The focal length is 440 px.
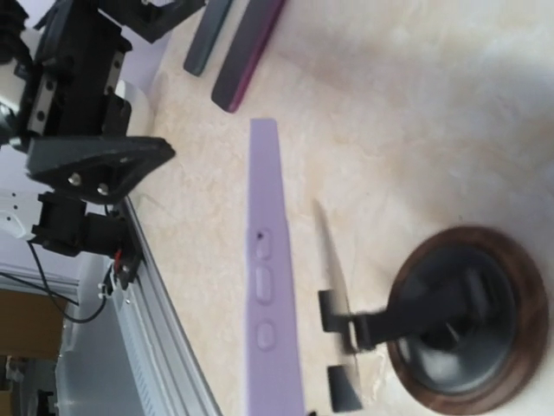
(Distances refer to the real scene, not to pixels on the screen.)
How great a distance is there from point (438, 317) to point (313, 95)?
0.766 ft

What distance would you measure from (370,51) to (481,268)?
0.612 feet

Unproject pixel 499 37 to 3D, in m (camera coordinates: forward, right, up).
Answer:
(0.221, 0.126, 0.095)

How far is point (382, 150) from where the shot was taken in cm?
28.0

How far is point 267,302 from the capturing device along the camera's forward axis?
9.4 cm

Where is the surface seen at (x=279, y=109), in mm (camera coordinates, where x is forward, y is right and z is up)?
(394, 6, 89)

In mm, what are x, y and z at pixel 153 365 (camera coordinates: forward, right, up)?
(495, -140, -185)

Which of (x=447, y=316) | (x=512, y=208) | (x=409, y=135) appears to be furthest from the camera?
(x=409, y=135)

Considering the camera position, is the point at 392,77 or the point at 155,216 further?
the point at 155,216

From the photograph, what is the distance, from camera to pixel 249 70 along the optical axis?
0.447m

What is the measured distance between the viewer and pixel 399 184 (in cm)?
26.3

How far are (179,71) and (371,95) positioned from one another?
0.438 meters

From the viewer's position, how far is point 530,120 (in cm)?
19.9

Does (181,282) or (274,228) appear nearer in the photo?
(274,228)

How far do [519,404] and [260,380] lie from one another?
0.159m

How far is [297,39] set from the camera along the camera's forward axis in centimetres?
39.4

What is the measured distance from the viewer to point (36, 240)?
58.8cm

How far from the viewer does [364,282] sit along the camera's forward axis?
26.9 centimetres

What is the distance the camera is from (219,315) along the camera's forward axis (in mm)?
403

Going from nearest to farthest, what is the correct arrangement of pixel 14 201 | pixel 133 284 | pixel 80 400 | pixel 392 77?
pixel 392 77 < pixel 14 201 < pixel 133 284 < pixel 80 400

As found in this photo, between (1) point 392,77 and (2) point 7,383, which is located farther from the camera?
(2) point 7,383

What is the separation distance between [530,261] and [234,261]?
267mm
